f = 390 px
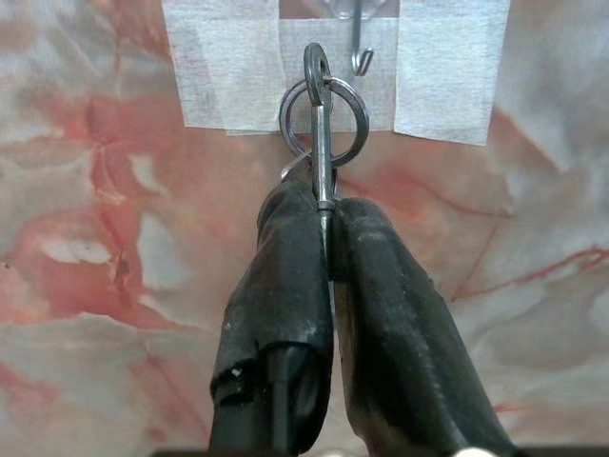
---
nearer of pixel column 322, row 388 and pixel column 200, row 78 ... pixel column 322, row 388
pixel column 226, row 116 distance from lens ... 12.4 cm
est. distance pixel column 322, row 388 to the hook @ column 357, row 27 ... 9.9 cm
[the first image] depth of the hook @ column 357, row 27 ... 11.2 cm
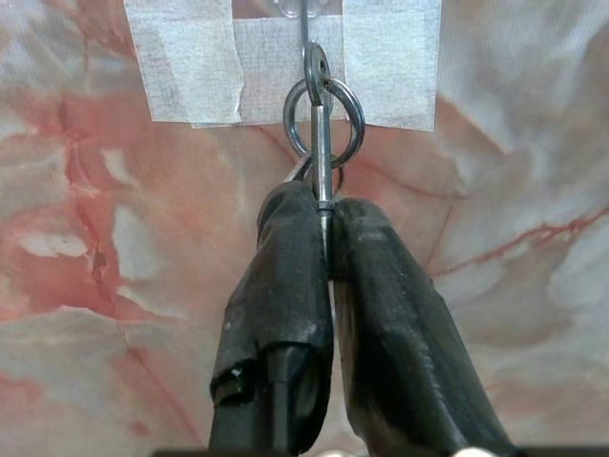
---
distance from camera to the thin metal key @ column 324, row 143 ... 12.9 cm
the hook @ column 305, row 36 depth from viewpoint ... 12.4 cm
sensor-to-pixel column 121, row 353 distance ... 17.9 cm
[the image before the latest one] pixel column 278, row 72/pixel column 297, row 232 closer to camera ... pixel column 297, row 232
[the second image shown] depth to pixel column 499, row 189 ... 15.2 cm
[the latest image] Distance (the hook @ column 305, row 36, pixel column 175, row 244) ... 9.3 cm
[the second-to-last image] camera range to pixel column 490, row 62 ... 11.8 cm
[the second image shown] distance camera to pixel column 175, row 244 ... 15.7 cm
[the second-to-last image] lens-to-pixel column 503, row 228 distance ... 14.4 cm
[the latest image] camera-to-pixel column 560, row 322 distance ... 18.5 cm
